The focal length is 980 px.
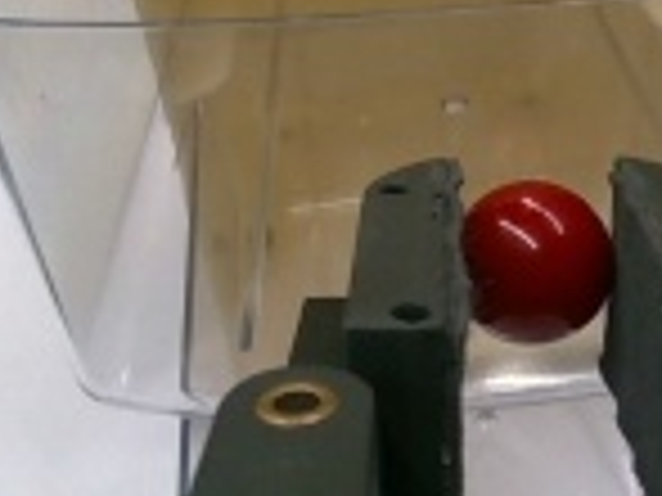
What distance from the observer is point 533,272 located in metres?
0.09

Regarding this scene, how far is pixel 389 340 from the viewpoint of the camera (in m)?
0.07

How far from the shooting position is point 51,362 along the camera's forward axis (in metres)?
0.31

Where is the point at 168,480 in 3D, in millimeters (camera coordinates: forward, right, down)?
(265, -41, 59)

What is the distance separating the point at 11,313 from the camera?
332 mm

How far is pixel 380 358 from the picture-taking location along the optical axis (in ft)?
0.24

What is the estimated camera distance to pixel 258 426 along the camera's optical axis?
0.223 feet

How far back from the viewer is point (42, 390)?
299 mm

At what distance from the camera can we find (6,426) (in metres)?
0.29

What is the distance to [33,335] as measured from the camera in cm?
32.0
